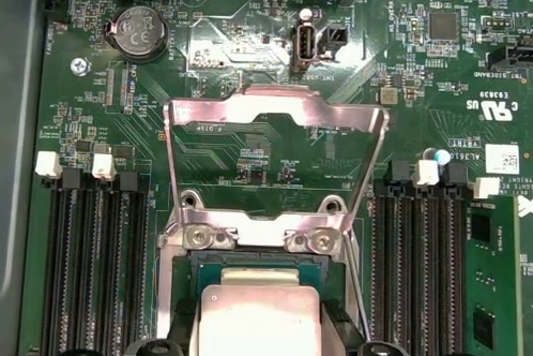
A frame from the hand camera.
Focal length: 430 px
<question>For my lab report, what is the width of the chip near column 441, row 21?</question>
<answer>0.4 inches</answer>
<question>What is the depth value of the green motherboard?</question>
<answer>6.7 inches</answer>
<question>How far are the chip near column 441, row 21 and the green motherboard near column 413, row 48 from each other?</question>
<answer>0.6 inches</answer>
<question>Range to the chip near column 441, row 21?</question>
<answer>6.7 inches</answer>
